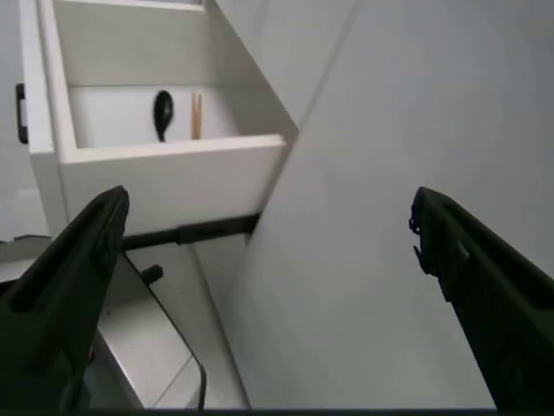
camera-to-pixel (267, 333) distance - 54 centimeters.
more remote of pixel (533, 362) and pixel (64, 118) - Pixel (64, 118).
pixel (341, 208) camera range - 35 centimeters.
